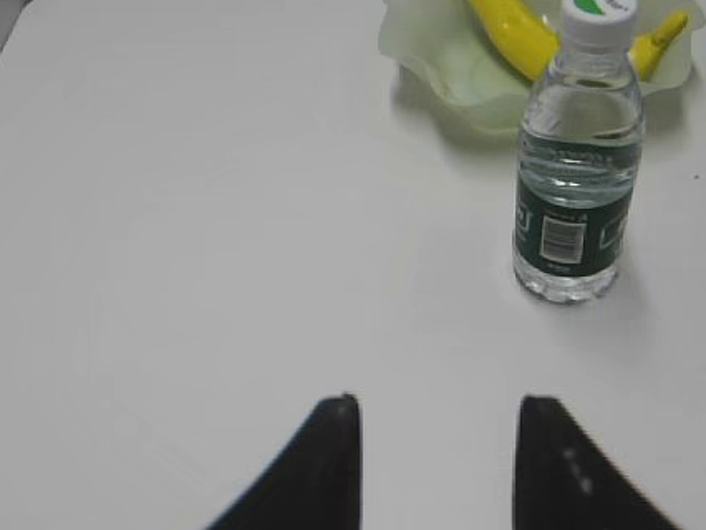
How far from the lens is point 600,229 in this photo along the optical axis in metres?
0.390

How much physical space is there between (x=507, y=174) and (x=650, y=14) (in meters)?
0.166

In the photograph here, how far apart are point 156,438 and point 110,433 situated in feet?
0.079

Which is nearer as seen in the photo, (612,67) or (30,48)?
(612,67)

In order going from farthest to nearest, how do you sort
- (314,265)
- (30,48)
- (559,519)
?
(30,48)
(314,265)
(559,519)

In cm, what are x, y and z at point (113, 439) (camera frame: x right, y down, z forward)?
(-11.6, 8.5, 41.4)

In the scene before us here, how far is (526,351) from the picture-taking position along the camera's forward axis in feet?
1.375

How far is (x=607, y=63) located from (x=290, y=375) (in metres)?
0.219

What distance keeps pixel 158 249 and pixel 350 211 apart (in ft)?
0.382

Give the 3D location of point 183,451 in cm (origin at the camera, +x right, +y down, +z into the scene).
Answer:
(-8.1, 8.9, 40.4)

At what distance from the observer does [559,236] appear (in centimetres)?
39.6

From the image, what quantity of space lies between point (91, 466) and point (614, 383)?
256 millimetres

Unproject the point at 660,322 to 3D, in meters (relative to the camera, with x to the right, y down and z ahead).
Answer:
(0.162, 0.030, 0.422)

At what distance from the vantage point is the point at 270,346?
0.440 meters

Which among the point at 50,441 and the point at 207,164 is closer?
the point at 50,441

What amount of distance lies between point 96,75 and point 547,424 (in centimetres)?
58.7

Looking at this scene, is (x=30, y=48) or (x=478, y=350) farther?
(x=30, y=48)

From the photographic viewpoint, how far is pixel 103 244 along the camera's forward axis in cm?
50.5

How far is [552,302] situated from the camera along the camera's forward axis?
0.438 meters

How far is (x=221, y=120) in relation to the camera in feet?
1.891

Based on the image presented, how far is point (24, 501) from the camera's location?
398mm

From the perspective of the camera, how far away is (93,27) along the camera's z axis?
67.4cm

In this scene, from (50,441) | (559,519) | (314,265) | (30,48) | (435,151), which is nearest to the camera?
(559,519)
